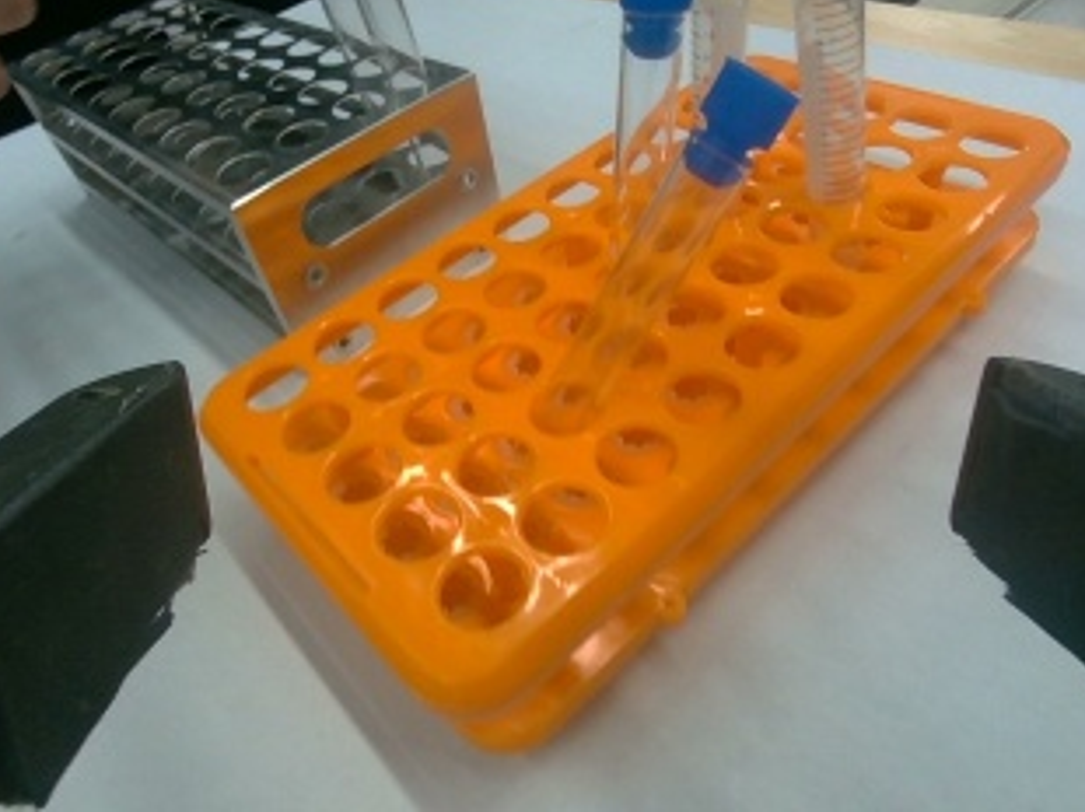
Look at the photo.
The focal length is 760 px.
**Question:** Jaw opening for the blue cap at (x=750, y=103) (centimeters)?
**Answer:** 1.4 centimeters

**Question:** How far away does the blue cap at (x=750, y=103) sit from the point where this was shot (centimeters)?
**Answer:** 13.9 centimeters

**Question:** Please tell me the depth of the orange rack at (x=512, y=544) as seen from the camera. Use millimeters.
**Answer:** 157 millimeters

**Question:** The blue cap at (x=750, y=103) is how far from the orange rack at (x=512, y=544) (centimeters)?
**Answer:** 9.7 centimeters

